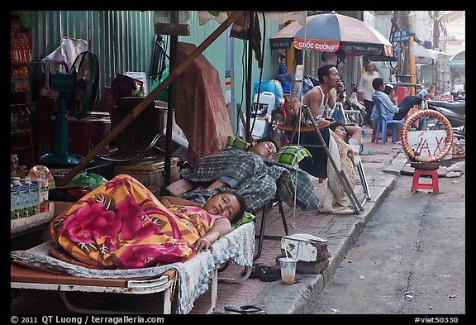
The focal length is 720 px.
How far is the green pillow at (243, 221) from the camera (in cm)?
571.1
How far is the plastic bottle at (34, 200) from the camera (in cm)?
488.7
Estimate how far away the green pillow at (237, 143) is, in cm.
750.8
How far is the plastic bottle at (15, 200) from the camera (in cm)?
467.6
